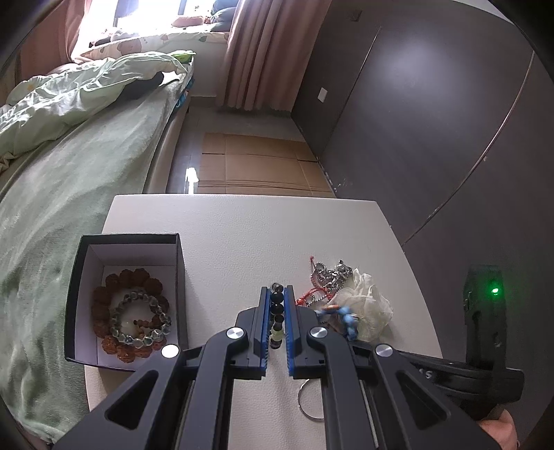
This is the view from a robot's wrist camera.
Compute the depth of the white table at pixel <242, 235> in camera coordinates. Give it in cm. 26 cm
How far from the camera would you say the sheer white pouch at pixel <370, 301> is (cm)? 22 cm
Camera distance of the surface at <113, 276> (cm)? 16 cm
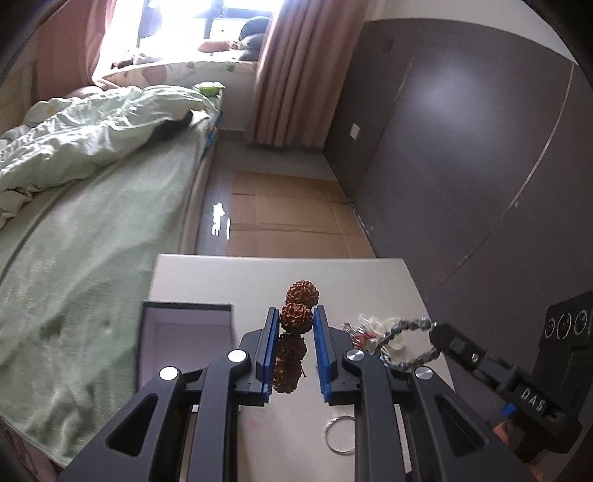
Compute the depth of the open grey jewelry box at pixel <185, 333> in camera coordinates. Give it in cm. 23 cm
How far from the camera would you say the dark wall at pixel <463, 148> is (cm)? 55 cm
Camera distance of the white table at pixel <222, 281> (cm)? 31 cm
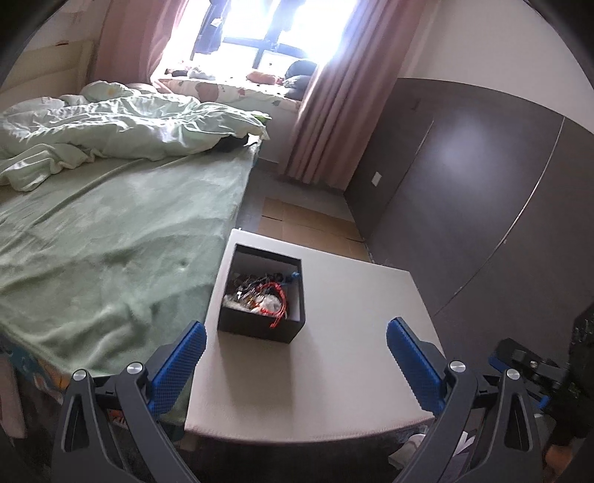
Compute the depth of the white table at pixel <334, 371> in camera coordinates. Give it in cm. 29 cm
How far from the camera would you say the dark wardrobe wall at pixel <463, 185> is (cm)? 73 cm
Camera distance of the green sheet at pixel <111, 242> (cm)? 30 cm
